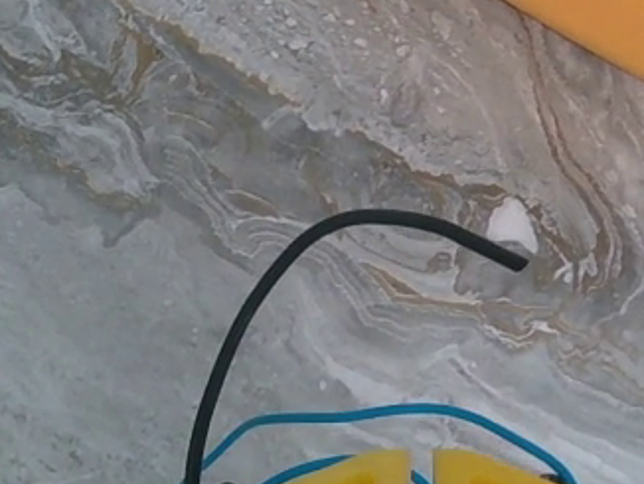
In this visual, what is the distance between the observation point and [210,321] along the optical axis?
0.733 feet

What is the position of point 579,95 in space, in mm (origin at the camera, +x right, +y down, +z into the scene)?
(100, -57, 290)

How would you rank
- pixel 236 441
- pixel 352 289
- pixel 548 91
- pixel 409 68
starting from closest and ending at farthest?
pixel 236 441 → pixel 352 289 → pixel 409 68 → pixel 548 91

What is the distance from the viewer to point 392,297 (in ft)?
0.806

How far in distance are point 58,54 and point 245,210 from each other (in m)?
0.067

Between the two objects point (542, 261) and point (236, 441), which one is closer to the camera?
point (236, 441)

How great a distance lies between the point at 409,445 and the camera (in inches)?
9.44

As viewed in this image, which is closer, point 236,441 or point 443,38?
point 236,441

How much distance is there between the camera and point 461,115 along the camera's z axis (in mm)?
267

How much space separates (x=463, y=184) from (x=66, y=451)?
0.146 meters

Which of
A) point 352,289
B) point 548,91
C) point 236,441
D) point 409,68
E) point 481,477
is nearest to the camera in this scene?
point 481,477

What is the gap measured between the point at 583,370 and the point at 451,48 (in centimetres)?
12.4

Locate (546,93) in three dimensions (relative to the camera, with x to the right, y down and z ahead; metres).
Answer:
(0.085, -0.056, 0.284)

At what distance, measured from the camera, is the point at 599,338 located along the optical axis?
0.274m

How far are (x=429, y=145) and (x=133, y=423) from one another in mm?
127

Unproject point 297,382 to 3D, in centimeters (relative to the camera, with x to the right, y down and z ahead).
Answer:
(-0.7, 4.1, 23.0)

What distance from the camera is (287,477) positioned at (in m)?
0.224

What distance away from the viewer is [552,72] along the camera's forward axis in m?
0.287

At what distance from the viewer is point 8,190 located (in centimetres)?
21.0

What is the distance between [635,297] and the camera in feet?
0.931

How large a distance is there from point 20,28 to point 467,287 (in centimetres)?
15.5

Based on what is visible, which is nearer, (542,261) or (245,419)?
(245,419)
